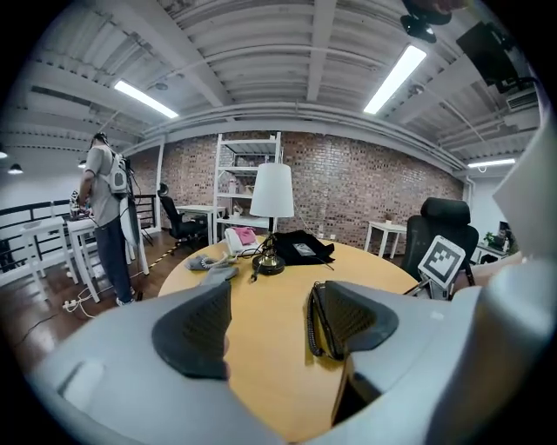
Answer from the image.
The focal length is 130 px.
What distance separates pixel x=305, y=210 from the camera, in metres? Just the number.
Answer: 2.42
Depth reading at the handset near x=318, y=324, in metres? Just the number.
Answer: 0.25
Not the pixel distance, the real one: how far is the handset near x=318, y=324 from pixel x=305, y=210, in metres? Just the number.
Answer: 2.27
What is the direct line distance between pixel x=229, y=148 and pixel x=189, y=182, in metres? Just the number.
Answer: 1.35
Can you tell if pixel x=209, y=209 is more than 5m away from the camera? True or false?
Answer: false
Depth to pixel x=178, y=230, please. Use metres. Just the number.
Answer: 1.80
Pick the farther one: pixel x=229, y=148 or pixel x=189, y=182.
Answer: pixel x=189, y=182
